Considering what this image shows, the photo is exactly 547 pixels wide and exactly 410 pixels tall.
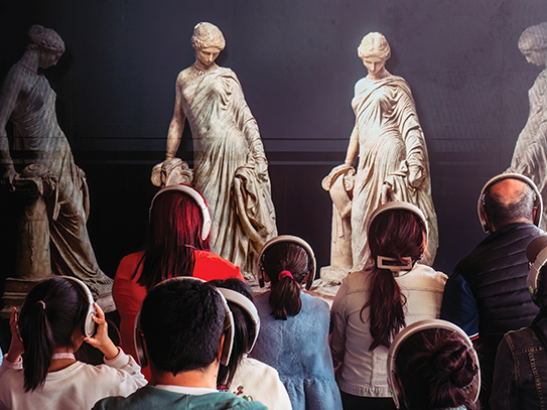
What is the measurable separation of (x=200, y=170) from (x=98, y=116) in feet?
4.46

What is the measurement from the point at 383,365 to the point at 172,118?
4784mm

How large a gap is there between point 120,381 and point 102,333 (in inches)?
8.9

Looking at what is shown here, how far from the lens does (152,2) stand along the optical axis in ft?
22.3

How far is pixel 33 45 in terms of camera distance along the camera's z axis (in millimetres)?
6503

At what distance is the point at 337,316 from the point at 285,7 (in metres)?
5.08

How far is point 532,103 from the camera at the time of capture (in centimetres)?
688

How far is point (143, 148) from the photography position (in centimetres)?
673

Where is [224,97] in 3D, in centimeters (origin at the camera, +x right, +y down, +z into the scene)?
(-56, -123, 660)

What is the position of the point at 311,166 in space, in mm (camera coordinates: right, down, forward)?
(458, -458, 6862)

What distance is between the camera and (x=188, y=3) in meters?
6.78

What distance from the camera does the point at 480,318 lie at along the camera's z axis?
8.67 feet

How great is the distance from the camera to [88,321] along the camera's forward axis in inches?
83.0

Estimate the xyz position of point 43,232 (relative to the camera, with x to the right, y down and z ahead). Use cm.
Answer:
(-253, 30, 639)

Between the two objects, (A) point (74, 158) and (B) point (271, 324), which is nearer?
(B) point (271, 324)

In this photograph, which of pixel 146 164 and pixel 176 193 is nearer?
pixel 176 193

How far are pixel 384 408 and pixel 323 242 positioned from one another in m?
4.31

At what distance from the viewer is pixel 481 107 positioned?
22.7 feet

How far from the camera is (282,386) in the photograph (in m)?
2.02

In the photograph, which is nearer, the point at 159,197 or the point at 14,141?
the point at 159,197

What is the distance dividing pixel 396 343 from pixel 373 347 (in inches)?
38.4
